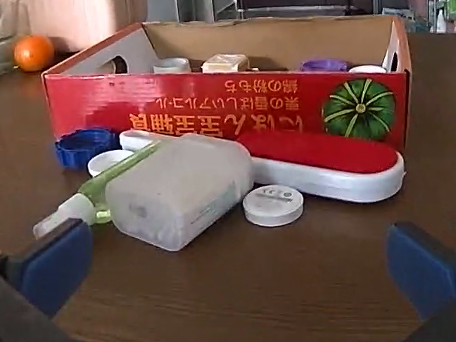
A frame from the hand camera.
Keeping the green spray bottle where it is, which way must the red cardboard box at <226, 113> be moved to reach it, right or left?
left
Horizontal position check: is the frosted plastic box at <180, 191> right or left of the green spray bottle in the image?
right
To bring the small white round tin at <273, 205> to the frosted plastic box at <180, 191>, should the robot move it toward the left or the right side of the image?
left
Is the small white round tin at <273, 205> wider than 0.082 m in width?
no
Toward the ridged blue cap at <79, 146>: must the frosted plastic box at <180, 191> shift left or right in the frame?
left
Which way does the ridged blue cap at <79, 146> have to go in the picture to reach the small white round tin at <273, 205>? Up or down?
down
quick one: in the image, would the red cardboard box at <226, 113> go down or up to get to the frosted plastic box at <180, 191>?
down
